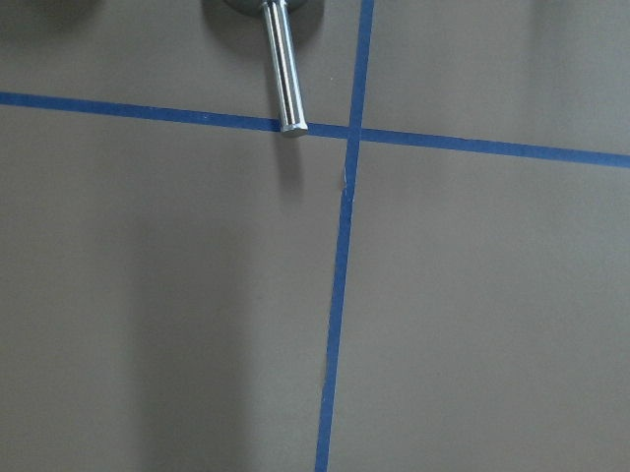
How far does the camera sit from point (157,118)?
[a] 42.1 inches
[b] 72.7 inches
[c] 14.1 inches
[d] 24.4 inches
[c] 14.1 inches
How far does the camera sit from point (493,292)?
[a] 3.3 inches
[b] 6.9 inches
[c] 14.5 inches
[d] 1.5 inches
[c] 14.5 inches
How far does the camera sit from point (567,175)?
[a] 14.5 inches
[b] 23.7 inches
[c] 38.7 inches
[a] 14.5 inches
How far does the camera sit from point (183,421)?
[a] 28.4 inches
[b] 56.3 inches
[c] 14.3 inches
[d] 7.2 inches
[c] 14.3 inches
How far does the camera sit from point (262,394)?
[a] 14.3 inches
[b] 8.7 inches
[a] 14.3 inches
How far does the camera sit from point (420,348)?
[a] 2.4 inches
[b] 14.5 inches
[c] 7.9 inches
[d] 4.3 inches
[b] 14.5 inches
